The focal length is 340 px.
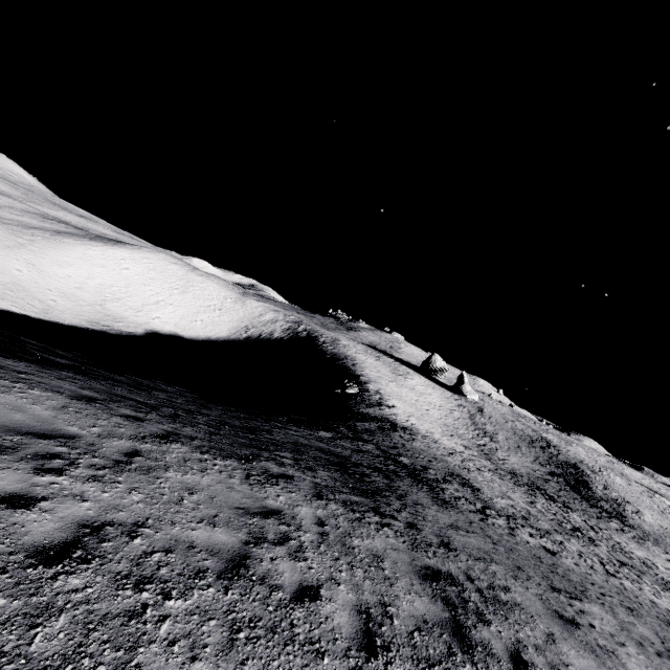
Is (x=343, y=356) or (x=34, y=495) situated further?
(x=343, y=356)

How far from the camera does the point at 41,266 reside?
225 ft

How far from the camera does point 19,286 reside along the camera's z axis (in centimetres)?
6106

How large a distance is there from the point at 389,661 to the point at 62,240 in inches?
4027

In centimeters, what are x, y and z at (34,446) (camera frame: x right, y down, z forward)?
(-483, 179, 538)

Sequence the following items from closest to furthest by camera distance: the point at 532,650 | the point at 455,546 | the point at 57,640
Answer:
1. the point at 57,640
2. the point at 532,650
3. the point at 455,546

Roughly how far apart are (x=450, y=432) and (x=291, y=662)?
58.5 meters

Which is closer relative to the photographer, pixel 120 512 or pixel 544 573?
pixel 120 512

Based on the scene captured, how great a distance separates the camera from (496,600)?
7.72 m

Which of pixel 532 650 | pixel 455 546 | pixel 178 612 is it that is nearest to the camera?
pixel 178 612

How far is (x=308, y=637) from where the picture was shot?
4.27m

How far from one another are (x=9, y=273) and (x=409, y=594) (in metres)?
84.2

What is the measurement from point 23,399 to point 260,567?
5.67 metres

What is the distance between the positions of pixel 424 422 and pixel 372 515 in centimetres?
4623

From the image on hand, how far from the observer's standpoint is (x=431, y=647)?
202 inches

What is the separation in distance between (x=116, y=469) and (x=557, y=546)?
2175cm

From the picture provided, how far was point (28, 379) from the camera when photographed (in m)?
7.61

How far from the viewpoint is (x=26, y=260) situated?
67.1 m

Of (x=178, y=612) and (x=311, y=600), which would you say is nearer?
(x=178, y=612)

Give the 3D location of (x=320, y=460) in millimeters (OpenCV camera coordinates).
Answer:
(-554, 4907, 13141)

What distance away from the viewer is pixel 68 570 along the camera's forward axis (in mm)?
3668

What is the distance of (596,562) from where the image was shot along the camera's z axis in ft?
62.2

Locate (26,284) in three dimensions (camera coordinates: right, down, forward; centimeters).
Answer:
(-5778, -952, 6278)
